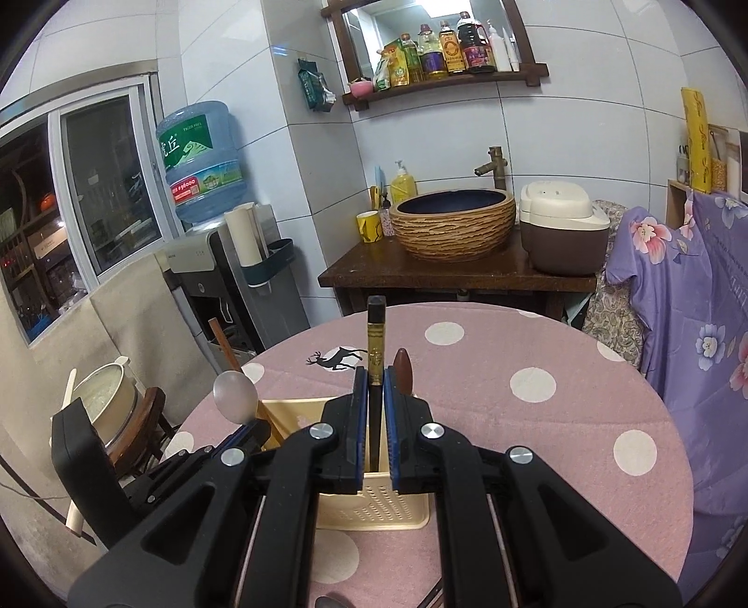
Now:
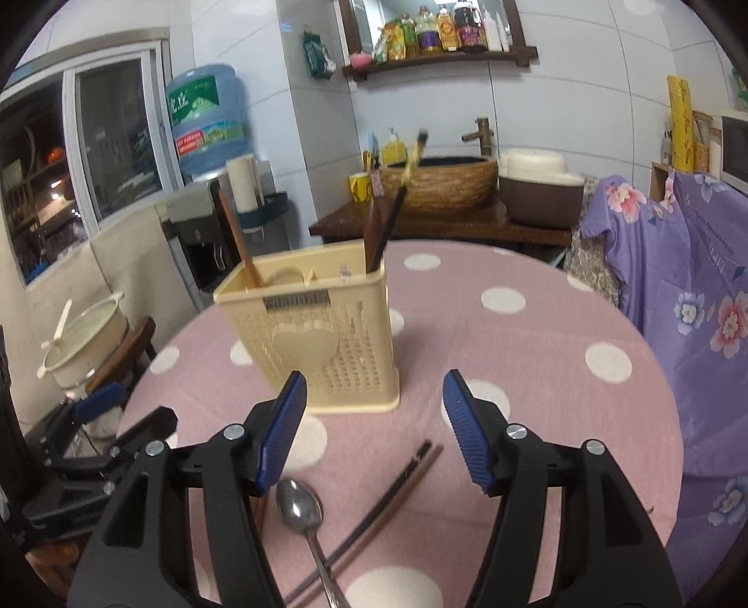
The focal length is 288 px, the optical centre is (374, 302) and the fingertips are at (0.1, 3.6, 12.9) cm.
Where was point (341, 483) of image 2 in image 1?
[375, 597]
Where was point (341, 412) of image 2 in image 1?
[372, 530]
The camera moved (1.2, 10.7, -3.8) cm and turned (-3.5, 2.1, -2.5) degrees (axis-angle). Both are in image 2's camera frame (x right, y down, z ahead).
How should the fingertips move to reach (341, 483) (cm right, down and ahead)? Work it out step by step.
Same point in image 1: (375, 597)
Lens distortion: too large to triangulate
Depth by eye ≈ 21.5 cm
Right of the camera ≈ -2.9 cm
Down from the camera ≈ 15.8 cm
From the fingertips = (right, down, depth) - fingertips = (-2.9, 15.8, 21.5) - (0.1, 3.6, 12.9) = (-3.0, 12.2, 8.6) cm
Would closing now pinch that exact spot? no
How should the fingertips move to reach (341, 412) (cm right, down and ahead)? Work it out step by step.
Same point in image 1: (372, 530)
Lens distortion: too large to triangulate
Depth by eye ≈ 28.2 cm
Right of the camera ≈ -3.4 cm
Down from the camera ≈ 11.4 cm
From the fingertips = (right, down, depth) - fingertips = (-3.4, 11.4, 28.2) - (0.1, 3.6, 12.9) = (-3.5, 7.8, 15.3) cm
Would closing now pinch that exact spot? no
